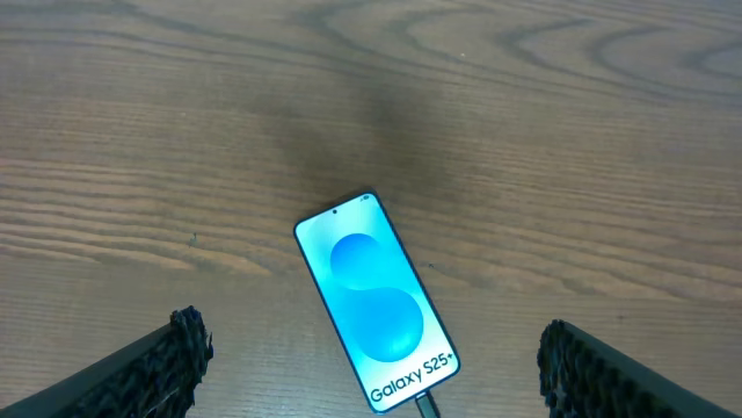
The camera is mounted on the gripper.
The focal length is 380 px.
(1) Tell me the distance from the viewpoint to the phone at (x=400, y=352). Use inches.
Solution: 11.1 in
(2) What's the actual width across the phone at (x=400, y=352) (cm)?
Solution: 7.4 cm
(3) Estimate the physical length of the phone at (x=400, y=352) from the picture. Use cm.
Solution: 15.5 cm
